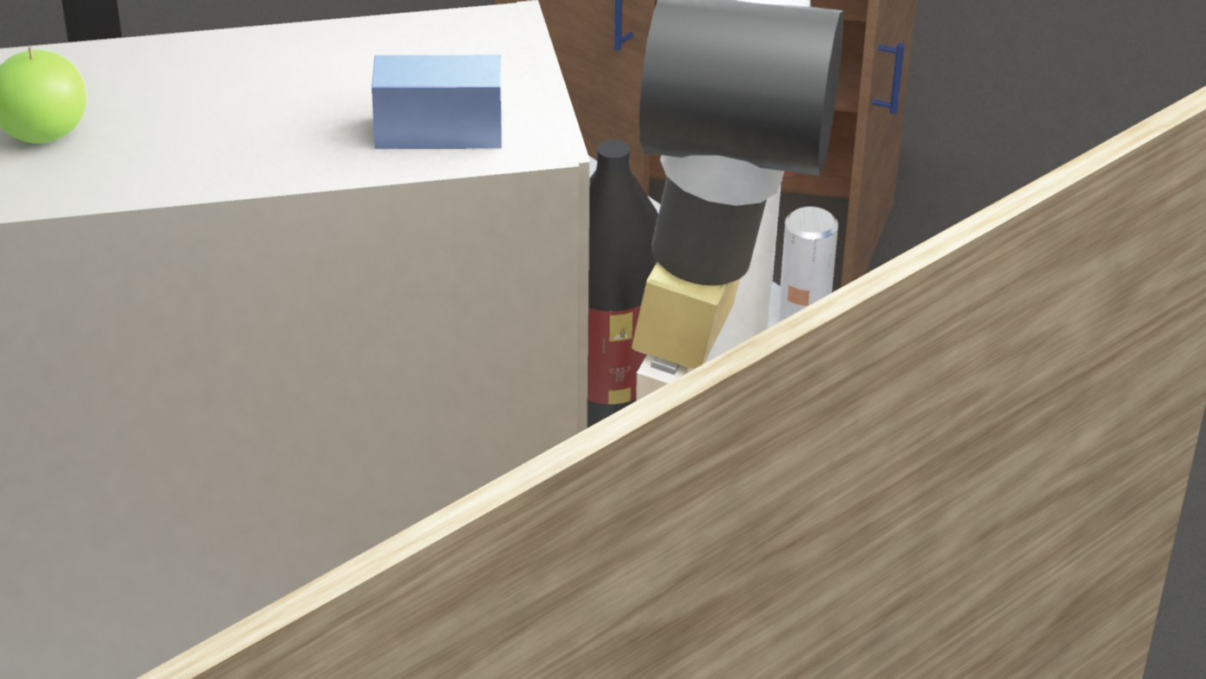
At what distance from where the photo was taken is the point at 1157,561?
2.19 m

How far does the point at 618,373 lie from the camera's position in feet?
7.40

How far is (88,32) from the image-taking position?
143.12 inches

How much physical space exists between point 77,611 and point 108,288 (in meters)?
0.33

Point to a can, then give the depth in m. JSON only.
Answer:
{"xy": [807, 259], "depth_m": 2.358}

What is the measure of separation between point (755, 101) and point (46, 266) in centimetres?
55.3

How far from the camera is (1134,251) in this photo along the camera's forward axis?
1849 millimetres

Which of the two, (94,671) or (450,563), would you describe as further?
(94,671)

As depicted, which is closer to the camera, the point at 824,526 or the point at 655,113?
the point at 655,113

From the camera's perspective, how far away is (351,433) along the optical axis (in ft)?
6.10

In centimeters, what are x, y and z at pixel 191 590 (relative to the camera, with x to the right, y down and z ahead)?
(-34.0, 20.7, 193.2)

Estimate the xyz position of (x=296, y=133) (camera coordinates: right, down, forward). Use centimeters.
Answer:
(-23.1, -15.5, 176.4)

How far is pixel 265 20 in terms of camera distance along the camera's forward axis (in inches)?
159.58

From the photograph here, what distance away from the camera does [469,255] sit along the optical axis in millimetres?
1769

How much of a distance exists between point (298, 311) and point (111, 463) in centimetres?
20.3

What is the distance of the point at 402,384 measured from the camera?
1836 mm

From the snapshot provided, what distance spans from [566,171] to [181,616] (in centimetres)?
52.5

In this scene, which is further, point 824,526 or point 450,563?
point 824,526
